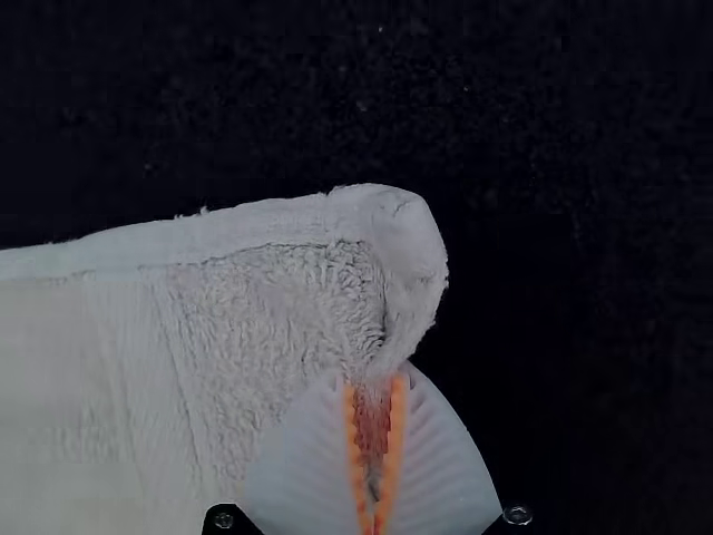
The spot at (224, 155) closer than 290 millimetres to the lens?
Yes
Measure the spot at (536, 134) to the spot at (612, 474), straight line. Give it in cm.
8.8 centimetres
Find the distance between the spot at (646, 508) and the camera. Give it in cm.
14.2 centimetres
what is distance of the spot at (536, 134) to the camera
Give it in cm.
12.6 centimetres
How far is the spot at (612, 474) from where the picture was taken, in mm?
141 millimetres
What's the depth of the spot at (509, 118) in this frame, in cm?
12.6 centimetres
